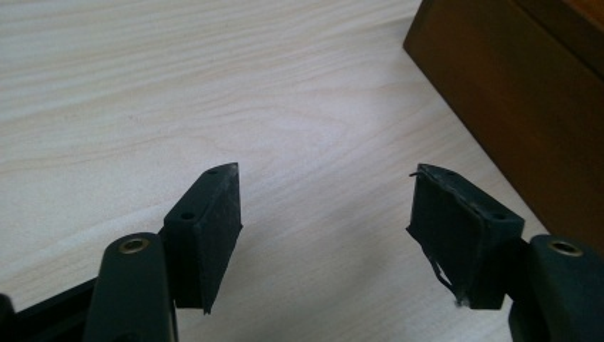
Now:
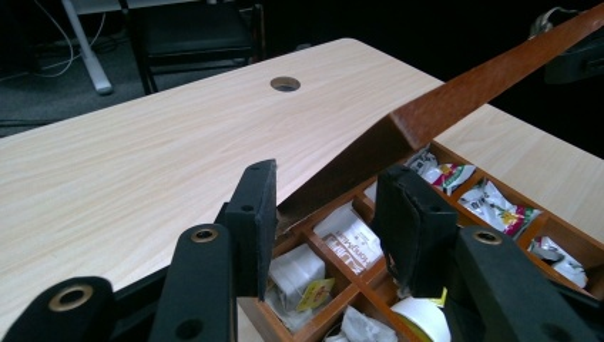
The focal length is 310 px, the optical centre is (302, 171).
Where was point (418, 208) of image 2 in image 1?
on the gripper
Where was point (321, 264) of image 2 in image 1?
out of view
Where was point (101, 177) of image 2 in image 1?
out of view
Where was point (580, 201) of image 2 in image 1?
out of view
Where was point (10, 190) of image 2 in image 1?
out of view
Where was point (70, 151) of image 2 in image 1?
out of view
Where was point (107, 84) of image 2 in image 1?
out of view
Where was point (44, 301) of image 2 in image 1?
on the gripper
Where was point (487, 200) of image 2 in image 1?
out of view
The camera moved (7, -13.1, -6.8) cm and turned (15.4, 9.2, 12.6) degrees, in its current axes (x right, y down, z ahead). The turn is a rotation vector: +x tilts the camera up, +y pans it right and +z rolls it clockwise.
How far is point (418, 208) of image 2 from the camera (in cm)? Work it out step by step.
Match in image 1: it moves with the camera, so can't triangulate
Estimated depth: about 7.6 cm
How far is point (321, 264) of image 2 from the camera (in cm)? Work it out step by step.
Match in image 1: out of view, so can't triangulate
Estimated depth: about 23.3 cm
